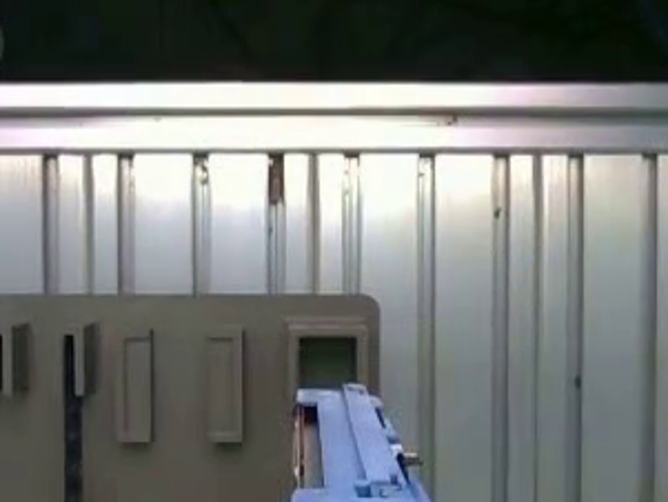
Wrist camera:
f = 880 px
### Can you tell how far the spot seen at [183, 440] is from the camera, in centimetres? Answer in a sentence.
The camera is 45.5cm from the spot seen at [183, 440].

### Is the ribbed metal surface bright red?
No, it's silvery.

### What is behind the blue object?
A brownish-grey panel and ribbed metal

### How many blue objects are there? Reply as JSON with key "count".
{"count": 1}

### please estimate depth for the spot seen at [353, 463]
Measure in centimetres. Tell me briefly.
Maybe 17.7cm.

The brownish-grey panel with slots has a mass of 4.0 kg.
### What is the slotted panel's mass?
The slotted panel's mass is 4.0 kg.

